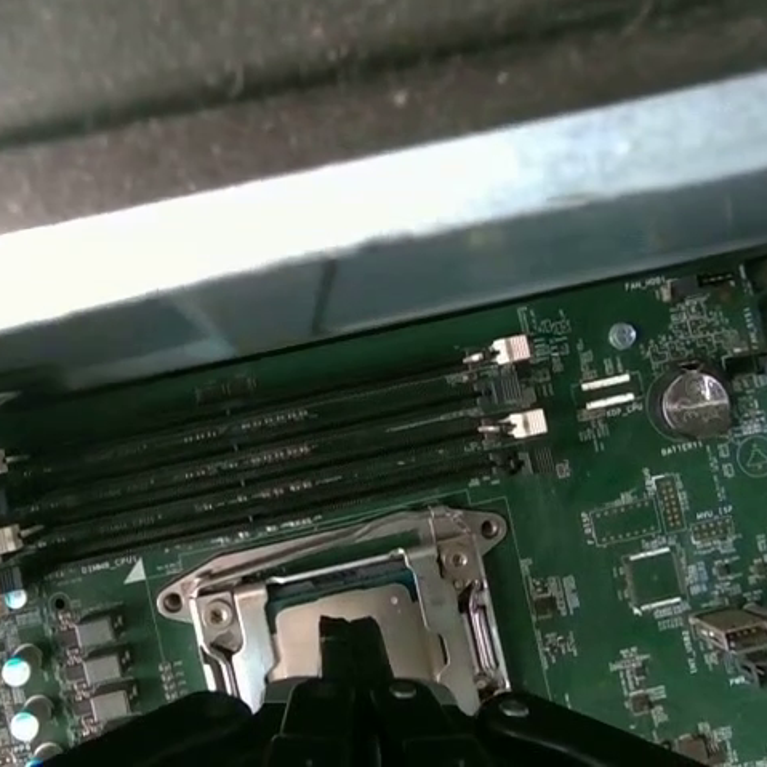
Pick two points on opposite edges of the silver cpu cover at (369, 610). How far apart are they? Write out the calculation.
True size ≈ 9.3 cm
Endpoints: (164, 615), (492, 608)
Apparent size = √((492 − 164)² + (615 − 608)²) = 328 px
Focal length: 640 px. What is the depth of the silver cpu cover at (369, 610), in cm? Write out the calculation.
Depth = focal length × true size / apparent size = 640 × 9.3 / 328 = 18.1 cm
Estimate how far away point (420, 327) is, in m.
0.19
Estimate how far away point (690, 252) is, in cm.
17.9
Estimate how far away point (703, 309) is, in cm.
19.1
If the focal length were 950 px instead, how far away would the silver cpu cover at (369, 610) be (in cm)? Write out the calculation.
Depth = focal length × true size / apparent size = 950 × 9.3 / 328 = 26.9 cm
